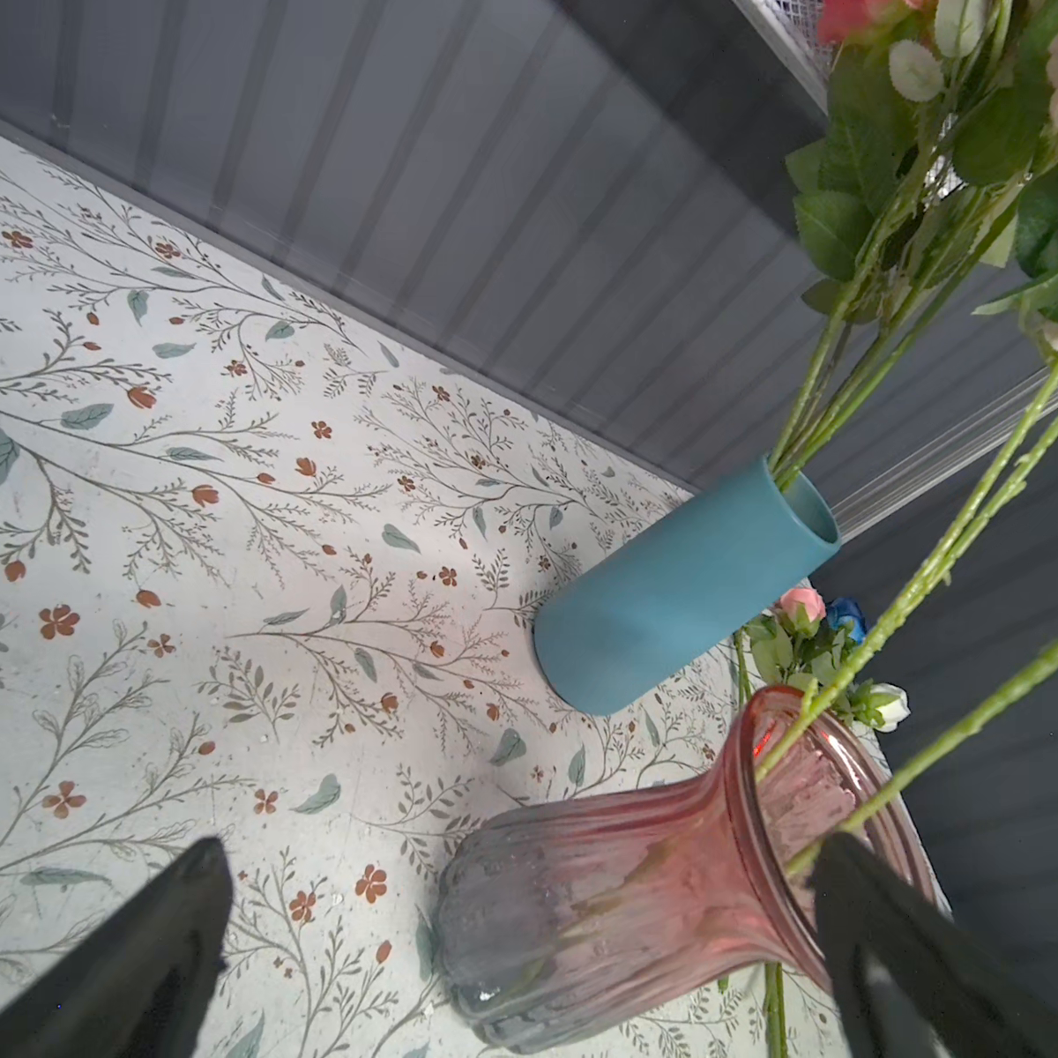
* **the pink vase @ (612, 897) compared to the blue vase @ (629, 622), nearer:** pink vase
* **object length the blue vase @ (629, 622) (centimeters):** 22.2
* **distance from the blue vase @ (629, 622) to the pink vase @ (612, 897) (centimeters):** 18.2
